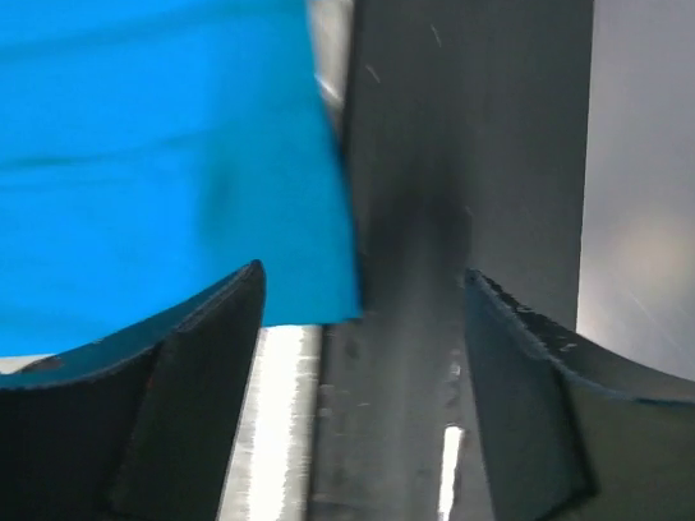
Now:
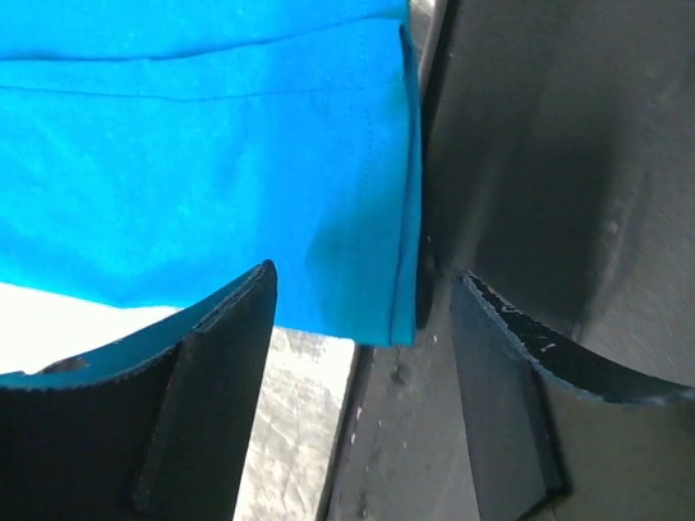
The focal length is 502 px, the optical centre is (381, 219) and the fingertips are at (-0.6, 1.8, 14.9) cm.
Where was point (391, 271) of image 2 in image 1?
[338, 264]
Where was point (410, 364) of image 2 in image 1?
[357, 337]
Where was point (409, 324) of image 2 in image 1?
[354, 303]
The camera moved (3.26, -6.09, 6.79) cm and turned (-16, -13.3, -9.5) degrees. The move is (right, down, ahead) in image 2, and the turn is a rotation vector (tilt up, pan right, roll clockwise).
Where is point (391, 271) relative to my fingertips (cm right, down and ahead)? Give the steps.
Match in image 1: (338, 264)
Lens distortion: small
Corrected for the turn = (338, 264) rotated by (16, 13.3, 9.5) degrees = (461, 124)
Disparity in y = 124 - 271 = -147 px
Pixels from centre = 124 - 219 = -95 px
Depth = (focal length * move down - pixels from centre * move ahead) / disparity = (502 * (-6.09) - (-95) * 6.79) / (-147) = (-3057.18 - (-645.05)) / (-147) = -2412.13 / (-147) = 16.4 cm
Right of the camera = (x - centre x) * depth / focal length = (391 - 381) * 16.4 / 502 = 0.3 cm
Down from the camera = (y - centre y) * depth / focal length = (271 - 219) * 16.4 / 502 = 1.7 cm
Offset = (right, down, depth) - fingertips = (0.3, 1.7, 16.4) - (-0.6, 1.8, 14.9) = (0.9, -0.1, 1.5) cm
Between the fingers? maybe
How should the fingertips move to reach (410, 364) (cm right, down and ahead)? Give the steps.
Match in image 1: (357, 337)
Lens distortion: small
Corrected for the turn = (357, 337) rotated by (16, 13.3, 9.5) degrees = (467, 200)
Disparity in y = 200 - 364 = -164 px
Pixels from centre = 200 - 219 = -19 px
Depth = (focal length * move down - pixels from centre * move ahead) / disparity = (502 * (-6.09) - (-19) * 6.79) / (-164) = (-3057.18 - (-129.01)) / (-164) = -2928.17 / (-164) = 17.9 cm
Right of the camera = (x - centre x) * depth / focal length = (410 - 381) * 17.9 / 502 = 1.0 cm
Down from the camera = (y - centre y) * depth / focal length = (364 - 219) * 17.9 / 502 = 5.2 cm
Offset = (right, down, depth) - fingertips = (1.0, 5.2, 17.9) - (-0.6, 1.8, 14.9) = (1.6, 3.4, 3.0) cm
Between the fingers? no
